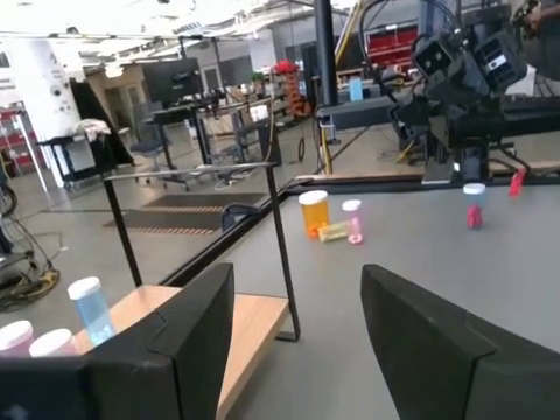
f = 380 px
[request] How far is the spot at pixel 201,191 to the spot at pixel 100,25?
A. 1.0 m B. 2.1 m
[reply] B
[request] Does the gap between the lens and the spot at pixel 429,340 exceed 0.03 m?
A. No B. Yes
[reply] B
[request] I'd like the distance from the camera to the spot at pixel 238,133.
A. 3.6 m B. 1.8 m
[reply] A
